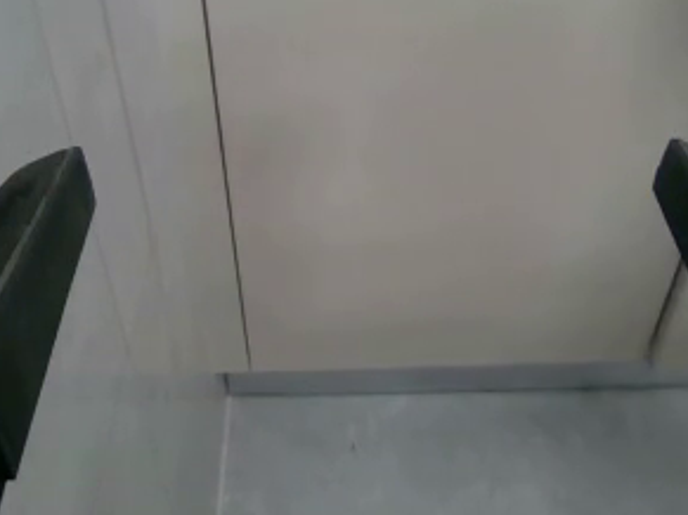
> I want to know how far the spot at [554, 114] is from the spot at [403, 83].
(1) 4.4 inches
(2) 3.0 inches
(1) 4.4 inches
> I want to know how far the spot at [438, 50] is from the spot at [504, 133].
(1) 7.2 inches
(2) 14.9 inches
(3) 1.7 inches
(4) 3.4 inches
(4) 3.4 inches
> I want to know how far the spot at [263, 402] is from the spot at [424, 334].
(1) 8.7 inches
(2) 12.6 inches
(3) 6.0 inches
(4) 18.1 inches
(1) 8.7 inches
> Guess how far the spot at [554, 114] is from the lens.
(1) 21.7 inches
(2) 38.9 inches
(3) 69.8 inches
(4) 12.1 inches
(1) 21.7 inches
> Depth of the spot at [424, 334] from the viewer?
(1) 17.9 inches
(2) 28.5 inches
(2) 28.5 inches
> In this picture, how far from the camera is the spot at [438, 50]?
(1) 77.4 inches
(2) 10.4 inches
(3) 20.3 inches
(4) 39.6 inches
(3) 20.3 inches
